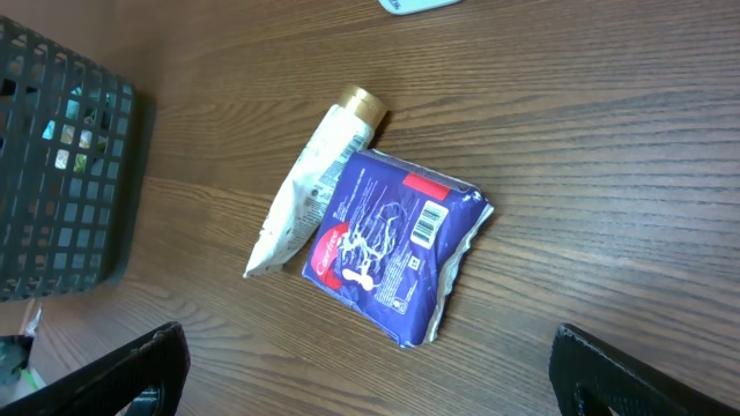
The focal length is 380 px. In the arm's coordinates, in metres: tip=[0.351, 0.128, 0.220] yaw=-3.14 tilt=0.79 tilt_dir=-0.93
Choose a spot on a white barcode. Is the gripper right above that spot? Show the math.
White barcode: pixel (433, 215)
Where the gripper would land: (522, 297)
Offset right in the picture ≈ -0.050 m
Offset up in the picture ≈ 0.061 m
Picture right, in the arm's axes = (cos(yaw), sin(yaw)) = (cos(-3.14), sin(-3.14)) = (-1.000, -0.002)
Picture up, in the arm's axes = (-sin(yaw), cos(yaw)) = (0.002, -1.000)
Move = offset right × picture right + offset up × picture up = -0.050 × (-1.000, -0.002) + 0.061 × (0.002, -1.000) = (0.050, -0.061) m
Target = tip + move = (0.351, 0.128) + (0.050, -0.061) = (0.401, 0.067) m
Distance to move = √(0.050² + (-0.061)²) = 0.079 m
Lined up (within 0.02 m)? 0.079 ≥ 0.02, so no
